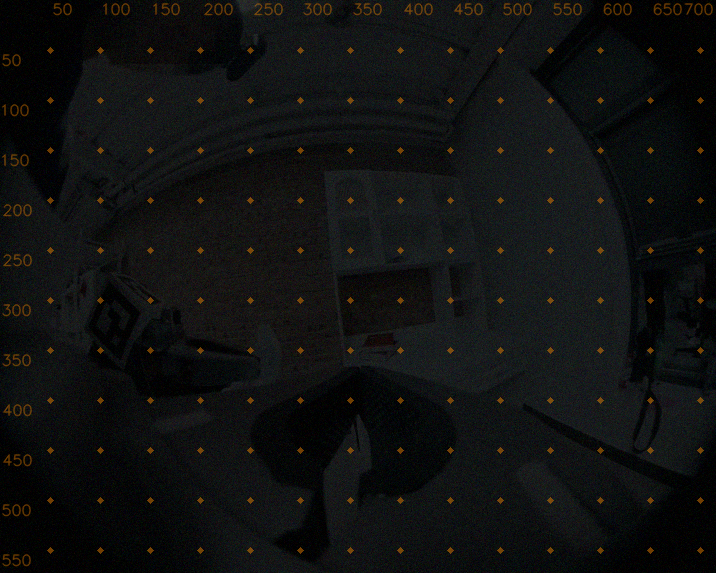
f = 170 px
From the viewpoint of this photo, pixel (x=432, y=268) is 117 centimetres away.
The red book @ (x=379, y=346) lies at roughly 85 centimetres from the camera.
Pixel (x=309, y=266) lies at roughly 120 centimetres from the camera.
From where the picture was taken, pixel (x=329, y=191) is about 93 centimetres away.
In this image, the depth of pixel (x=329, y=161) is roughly 128 centimetres.
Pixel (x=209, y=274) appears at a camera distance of 110 centimetres.
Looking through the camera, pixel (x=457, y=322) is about 121 centimetres away.
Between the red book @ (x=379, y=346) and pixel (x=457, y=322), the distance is 74 centimetres.
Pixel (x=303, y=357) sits 115 centimetres from the camera.
